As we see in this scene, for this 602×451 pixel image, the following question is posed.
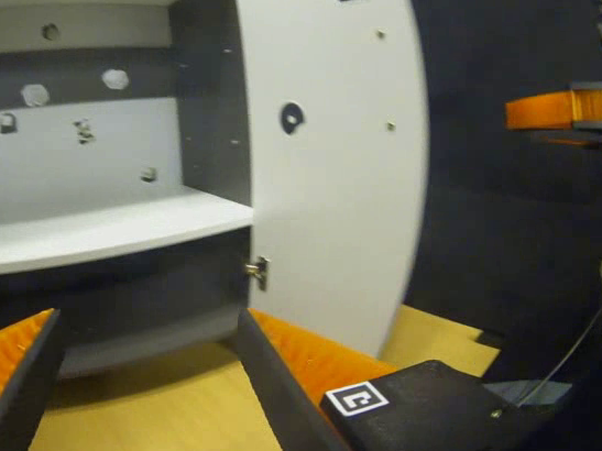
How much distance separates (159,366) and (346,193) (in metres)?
0.486

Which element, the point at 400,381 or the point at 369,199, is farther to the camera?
the point at 369,199

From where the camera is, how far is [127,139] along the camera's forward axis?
22.82 inches

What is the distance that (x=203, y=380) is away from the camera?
571 mm

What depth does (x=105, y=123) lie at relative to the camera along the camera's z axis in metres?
0.538

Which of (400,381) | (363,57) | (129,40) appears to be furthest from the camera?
(129,40)

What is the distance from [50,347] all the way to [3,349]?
2.2cm

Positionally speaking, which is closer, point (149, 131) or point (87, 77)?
point (87, 77)

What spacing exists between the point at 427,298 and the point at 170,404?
962 mm

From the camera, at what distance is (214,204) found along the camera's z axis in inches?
21.94

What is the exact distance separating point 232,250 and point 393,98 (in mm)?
384

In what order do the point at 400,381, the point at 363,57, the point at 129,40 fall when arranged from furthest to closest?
the point at 129,40
the point at 363,57
the point at 400,381

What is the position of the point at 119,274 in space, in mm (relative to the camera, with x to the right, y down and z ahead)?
(-344, 120, 620)

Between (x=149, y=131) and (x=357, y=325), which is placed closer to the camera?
(x=357, y=325)

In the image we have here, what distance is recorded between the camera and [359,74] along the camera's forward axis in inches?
12.96

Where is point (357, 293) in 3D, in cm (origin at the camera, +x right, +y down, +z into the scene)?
(7.0, 8.7, 40.1)

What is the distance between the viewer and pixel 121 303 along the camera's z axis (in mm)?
543

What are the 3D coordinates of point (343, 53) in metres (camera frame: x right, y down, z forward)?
(0.060, -0.194, 0.331)

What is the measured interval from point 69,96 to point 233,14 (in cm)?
33.5

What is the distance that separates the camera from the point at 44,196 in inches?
19.36

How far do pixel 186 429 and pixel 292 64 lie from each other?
604mm

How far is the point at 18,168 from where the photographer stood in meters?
0.442

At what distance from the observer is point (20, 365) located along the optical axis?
0.082 m
